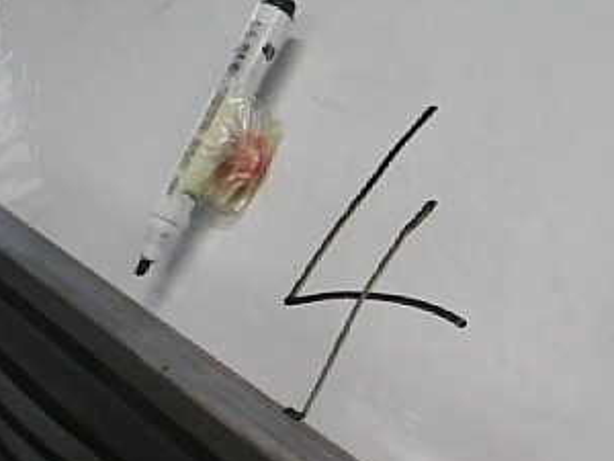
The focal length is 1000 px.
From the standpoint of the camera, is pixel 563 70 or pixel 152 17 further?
pixel 152 17

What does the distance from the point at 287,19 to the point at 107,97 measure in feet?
0.410

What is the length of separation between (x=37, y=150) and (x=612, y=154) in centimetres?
31.4

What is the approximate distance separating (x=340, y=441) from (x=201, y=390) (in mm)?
68

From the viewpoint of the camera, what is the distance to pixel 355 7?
42.9 cm

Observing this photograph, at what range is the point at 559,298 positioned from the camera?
32.3 cm

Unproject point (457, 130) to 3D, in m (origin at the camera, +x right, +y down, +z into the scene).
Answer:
(0.056, -0.037, 0.374)

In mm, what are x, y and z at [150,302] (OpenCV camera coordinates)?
(-68, 31, 438)

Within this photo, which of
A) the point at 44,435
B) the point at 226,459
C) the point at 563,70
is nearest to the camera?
the point at 563,70

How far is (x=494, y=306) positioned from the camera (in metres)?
0.337

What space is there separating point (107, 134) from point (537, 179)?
0.238m

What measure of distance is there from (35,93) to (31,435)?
206 mm

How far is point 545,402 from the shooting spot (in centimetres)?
31.3

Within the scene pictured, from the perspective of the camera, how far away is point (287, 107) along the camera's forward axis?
43.2 centimetres

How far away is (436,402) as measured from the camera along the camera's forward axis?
336mm

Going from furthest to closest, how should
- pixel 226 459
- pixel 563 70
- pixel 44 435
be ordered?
pixel 44 435
pixel 226 459
pixel 563 70

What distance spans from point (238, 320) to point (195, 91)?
0.123 m

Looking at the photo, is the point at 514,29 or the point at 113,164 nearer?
the point at 514,29

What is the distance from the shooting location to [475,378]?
33.1cm

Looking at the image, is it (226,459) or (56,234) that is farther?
(56,234)

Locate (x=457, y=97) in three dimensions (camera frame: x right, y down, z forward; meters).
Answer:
(0.057, -0.050, 0.380)

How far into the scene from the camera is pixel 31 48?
1.875 feet

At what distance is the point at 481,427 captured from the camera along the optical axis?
32.3 centimetres
